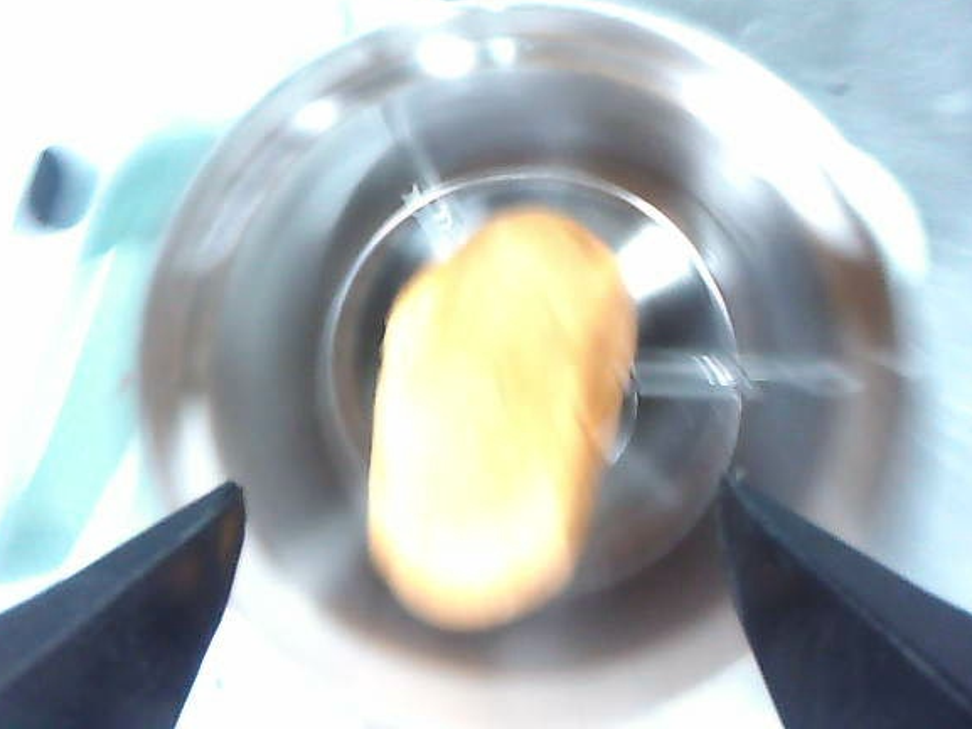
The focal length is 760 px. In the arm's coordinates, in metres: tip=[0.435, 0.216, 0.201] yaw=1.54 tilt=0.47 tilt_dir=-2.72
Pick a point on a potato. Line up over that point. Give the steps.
Potato: at (501, 409)
Spot straight below the gripper: (515, 476)
Gap right in the picture ~ -0.002 m
Gap up in the picture ~ 0.014 m
Picture right, in the arm's axes = (cos(yaw), sin(yaw)) = (cos(1.54), sin(1.54)) = (0.031, 1.000)
Picture up, in the arm's axes = (-sin(yaw), cos(yaw)) = (-1.000, 0.031)
Move = gap right * picture right + gap up * picture up = -0.002 * (0.031, 1.000) + 0.014 * (-1.000, 0.031) = (-0.014, -0.002) m
Goal = tip + move = (0.435, 0.216) + (-0.014, -0.002) = (0.421, 0.214) m
Length of the move = sqrt((-0.014)**2 + (-0.002)**2) = 0.014 m
Lined up before moving (within 0.02 m)? 0.014 < 0.02, so yes
